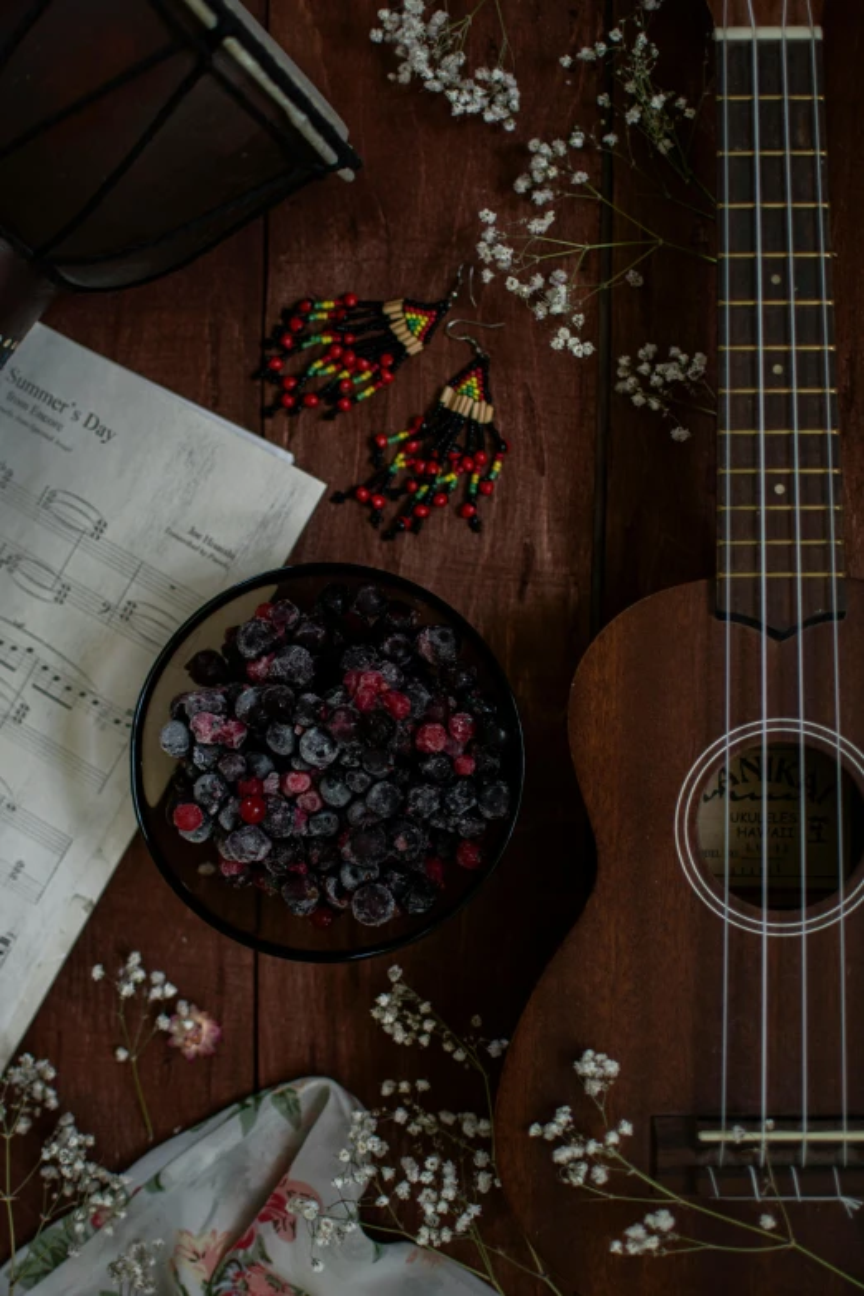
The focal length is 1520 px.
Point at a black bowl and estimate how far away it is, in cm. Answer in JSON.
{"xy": [249, 901], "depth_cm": 48.7}
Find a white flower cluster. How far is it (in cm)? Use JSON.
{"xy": [662, 381], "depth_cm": 51.0}
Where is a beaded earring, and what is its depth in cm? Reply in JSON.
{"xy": [439, 454], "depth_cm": 51.4}
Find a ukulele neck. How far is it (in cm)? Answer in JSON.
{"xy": [777, 340], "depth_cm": 46.4}
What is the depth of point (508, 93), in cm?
51.5
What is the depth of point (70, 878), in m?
0.52
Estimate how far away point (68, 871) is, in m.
0.52
